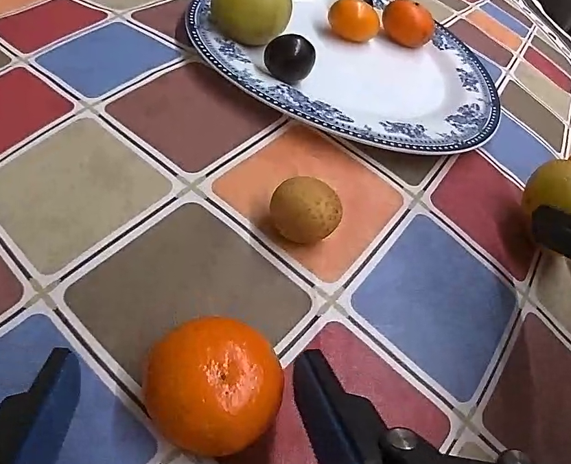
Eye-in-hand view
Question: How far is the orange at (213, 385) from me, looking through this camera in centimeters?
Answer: approximately 10.2 centimetres

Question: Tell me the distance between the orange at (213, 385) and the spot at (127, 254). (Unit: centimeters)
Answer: approximately 7.3 centimetres

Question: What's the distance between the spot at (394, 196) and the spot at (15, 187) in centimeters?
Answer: approximately 17.6 centimetres

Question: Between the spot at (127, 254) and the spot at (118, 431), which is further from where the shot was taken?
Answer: the spot at (127, 254)

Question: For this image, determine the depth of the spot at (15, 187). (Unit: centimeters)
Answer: approximately 15.7 centimetres

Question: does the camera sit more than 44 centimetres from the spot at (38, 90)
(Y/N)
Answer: N

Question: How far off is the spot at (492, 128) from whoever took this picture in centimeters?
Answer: approximately 23.6 centimetres

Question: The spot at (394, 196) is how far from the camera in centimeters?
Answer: approximately 20.1 centimetres

